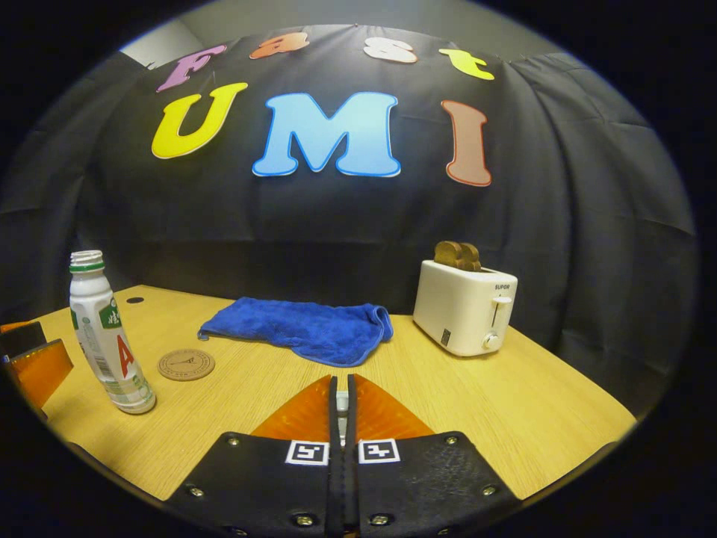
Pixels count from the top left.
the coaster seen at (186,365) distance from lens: 25.9 cm
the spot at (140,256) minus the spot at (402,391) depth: 21.4 cm
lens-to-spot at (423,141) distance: 55.2 cm
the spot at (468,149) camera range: 57.1 cm
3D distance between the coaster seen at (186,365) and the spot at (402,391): 31.9 cm
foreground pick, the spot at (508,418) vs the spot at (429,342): the spot at (508,418)
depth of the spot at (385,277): 61.5 cm
